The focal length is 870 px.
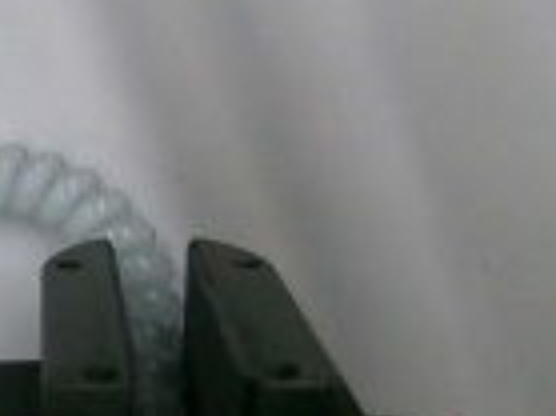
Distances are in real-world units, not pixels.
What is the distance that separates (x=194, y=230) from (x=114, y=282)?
0.087 feet

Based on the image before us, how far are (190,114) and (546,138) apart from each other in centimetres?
4.9

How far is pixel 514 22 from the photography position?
134 millimetres

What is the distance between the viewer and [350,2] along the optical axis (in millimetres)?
130

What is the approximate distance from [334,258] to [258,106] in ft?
0.08

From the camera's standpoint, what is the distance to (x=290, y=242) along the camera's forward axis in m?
0.12

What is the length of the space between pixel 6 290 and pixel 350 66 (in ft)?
0.20

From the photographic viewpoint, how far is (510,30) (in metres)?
0.13

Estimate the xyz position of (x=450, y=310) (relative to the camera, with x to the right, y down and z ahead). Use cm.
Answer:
(2.2, 1.4, 12.2)

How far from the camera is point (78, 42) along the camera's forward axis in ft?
0.40

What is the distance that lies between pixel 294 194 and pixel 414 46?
0.091 feet

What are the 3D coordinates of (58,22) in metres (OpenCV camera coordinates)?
(-0.031, -0.027, 0.121)

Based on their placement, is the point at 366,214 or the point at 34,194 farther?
the point at 366,214

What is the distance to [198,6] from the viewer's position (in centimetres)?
12.6

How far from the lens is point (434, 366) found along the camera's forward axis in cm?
12.0

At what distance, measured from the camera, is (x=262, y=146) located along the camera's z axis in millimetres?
123

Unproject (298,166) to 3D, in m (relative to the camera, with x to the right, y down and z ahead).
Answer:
(0.002, -0.006, 0.123)

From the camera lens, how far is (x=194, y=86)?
0.403 ft

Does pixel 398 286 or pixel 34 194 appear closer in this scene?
pixel 34 194

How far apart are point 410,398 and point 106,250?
0.05 m
